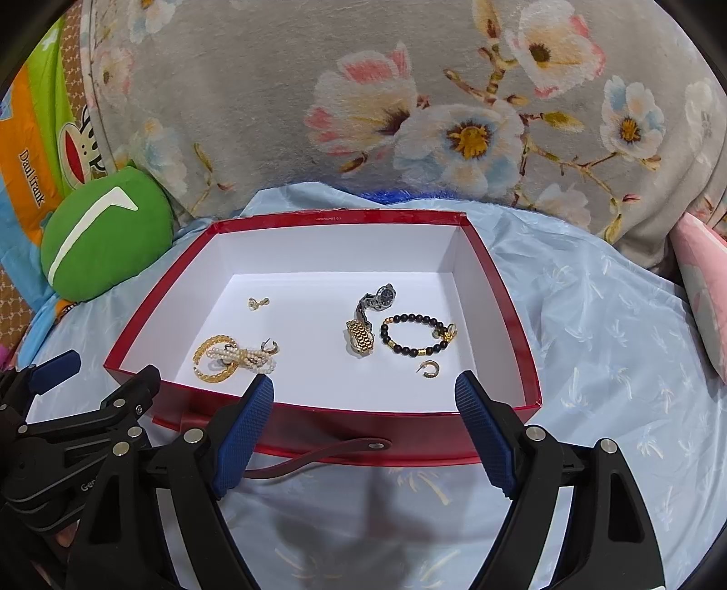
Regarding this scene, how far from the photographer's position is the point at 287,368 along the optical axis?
0.877 feet

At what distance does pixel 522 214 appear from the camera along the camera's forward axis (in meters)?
0.422

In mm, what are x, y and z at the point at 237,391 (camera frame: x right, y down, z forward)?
(-124, 85, 245)

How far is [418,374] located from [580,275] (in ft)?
0.935

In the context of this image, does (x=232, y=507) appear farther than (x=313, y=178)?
No

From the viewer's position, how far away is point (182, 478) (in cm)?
5.0

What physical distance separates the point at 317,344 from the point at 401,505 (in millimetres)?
179

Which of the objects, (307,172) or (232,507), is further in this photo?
(307,172)

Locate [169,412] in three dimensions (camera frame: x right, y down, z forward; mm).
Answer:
(-168, 92, 185)

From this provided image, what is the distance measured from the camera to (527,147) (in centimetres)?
34.6

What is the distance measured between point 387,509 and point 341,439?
0.071 metres

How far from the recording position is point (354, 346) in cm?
27.3

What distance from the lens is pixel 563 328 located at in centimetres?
27.7

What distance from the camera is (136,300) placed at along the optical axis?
0.358 m

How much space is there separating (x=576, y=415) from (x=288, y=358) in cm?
29.7

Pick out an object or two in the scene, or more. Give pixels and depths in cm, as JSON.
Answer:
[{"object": "gold link watch", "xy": [361, 339], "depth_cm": 27.1}, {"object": "open red cardboard box", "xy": [317, 218], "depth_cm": 32.7}, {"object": "dark red strap", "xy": [317, 454], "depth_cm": 16.9}, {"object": "silver watch", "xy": [376, 297], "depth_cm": 31.9}]

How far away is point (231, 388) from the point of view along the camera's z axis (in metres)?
0.248

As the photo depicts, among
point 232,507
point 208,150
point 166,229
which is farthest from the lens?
point 166,229
